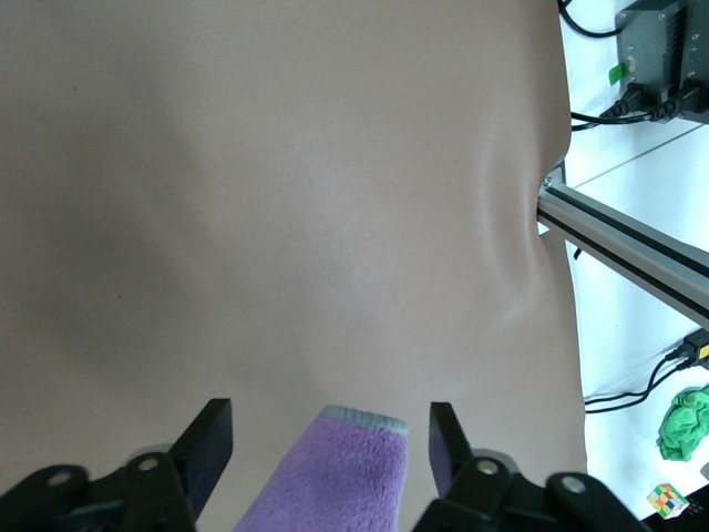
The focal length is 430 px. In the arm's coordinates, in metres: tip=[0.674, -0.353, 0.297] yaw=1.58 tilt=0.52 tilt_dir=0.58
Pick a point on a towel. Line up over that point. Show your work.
Towel: at (340, 477)
Where the gripper would land: (252, 189)
Offset right in the picture ≈ 0.000 m
Offset up in the picture ≈ -0.007 m
Picture right, in the arm's axes = (cos(yaw), sin(yaw)) = (cos(1.58), sin(1.58)) = (-0.009, 1.000)
Picture up, in the arm's axes = (-sin(yaw), cos(yaw)) = (-1.000, -0.009)
Move = offset right * picture right + offset up * picture up = 0.000 * (-0.009, 1.000) + (-0.007) * (-1.000, -0.009) = (0.007, 0.000) m
Target = tip + move = (0.674, -0.353) + (0.007, 0.000) = (0.681, -0.353) m
Length of the move = sqrt(0.007^2 + 0.000^2) = 0.007 m
Already lined up (within 0.02 m)? 0.007 < 0.02, so yes
